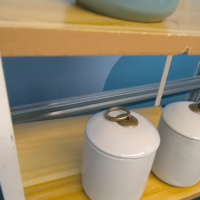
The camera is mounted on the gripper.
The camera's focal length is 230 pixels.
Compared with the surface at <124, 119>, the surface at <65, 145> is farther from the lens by 9.7cm.
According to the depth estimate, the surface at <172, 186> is 26.0cm from the camera.
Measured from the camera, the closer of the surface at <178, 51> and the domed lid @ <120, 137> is the surface at <178, 51>.
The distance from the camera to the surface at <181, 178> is 24.9cm.
